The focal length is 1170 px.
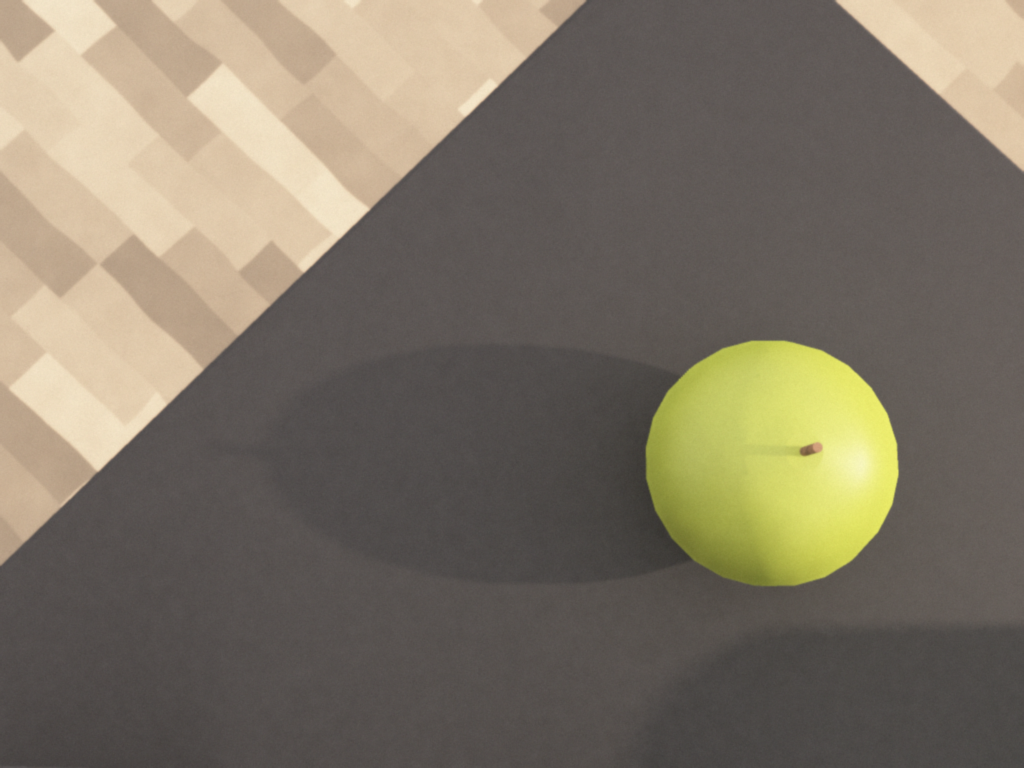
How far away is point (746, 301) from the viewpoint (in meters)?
0.355

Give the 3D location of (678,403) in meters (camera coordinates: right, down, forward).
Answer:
(0.043, 0.005, 0.305)

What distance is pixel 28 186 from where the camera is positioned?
3.754 ft

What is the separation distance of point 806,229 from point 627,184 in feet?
0.187

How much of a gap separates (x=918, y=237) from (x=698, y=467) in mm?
124

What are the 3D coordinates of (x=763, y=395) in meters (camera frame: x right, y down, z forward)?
(0.063, 0.003, 0.292)

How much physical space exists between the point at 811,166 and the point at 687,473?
123mm

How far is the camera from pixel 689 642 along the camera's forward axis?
1.110 ft

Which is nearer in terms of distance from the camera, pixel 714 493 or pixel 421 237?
pixel 714 493

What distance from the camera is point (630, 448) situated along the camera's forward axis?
1.135 ft

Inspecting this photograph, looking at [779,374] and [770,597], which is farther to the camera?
[770,597]

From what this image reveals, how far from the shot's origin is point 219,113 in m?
1.169

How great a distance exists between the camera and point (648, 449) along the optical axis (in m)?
0.316

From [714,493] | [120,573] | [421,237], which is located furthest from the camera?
[421,237]

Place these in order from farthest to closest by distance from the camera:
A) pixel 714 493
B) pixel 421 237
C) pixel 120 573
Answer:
pixel 421 237 → pixel 120 573 → pixel 714 493

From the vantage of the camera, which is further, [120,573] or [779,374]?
[120,573]

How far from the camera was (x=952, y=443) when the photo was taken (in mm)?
353

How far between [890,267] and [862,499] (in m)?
0.099

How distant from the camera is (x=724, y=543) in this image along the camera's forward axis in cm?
29.5

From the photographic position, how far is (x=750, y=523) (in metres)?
0.289

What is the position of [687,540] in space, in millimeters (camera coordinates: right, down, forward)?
(46, 41, 305)

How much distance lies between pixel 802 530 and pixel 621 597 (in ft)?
0.227

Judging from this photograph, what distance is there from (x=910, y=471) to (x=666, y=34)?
15.4cm
